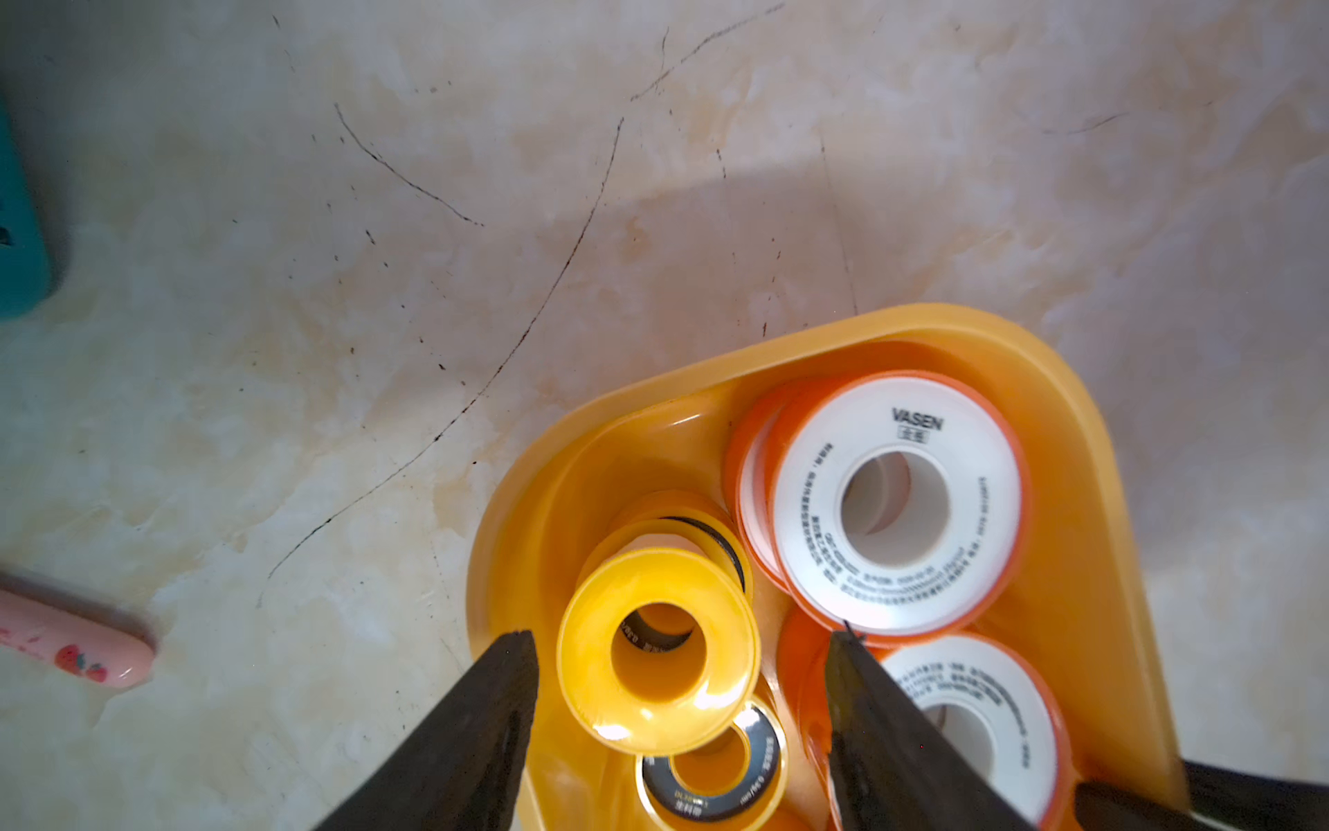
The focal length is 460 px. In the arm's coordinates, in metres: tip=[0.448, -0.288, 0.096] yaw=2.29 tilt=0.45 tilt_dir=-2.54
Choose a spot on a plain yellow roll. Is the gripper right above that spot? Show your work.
Plain yellow roll: pixel (586, 651)
Where the gripper would land: (661, 594)
Gap right in the image ≈ -0.020 m
Gap up in the image ≈ -0.014 m
Image right, in the arm's axes = (cos(yaw), sin(yaw)) = (cos(2.29), sin(2.29)) = (-0.659, 0.752)
Image up, in the arm's axes = (-sin(yaw), cos(yaw)) = (-0.752, -0.659)
Move = gap right × image right + gap up × image up = -0.020 × (-0.659, 0.752) + (-0.014) × (-0.752, -0.659) = (0.024, -0.006) m
Target = tip + move = (0.448, -0.288) + (0.024, -0.006) = (0.472, -0.294) m
Distance to move = √(0.024² + (-0.006)²) = 0.025 m
Lined up (within 0.02 m)? 0.025 ≥ 0.02, so no
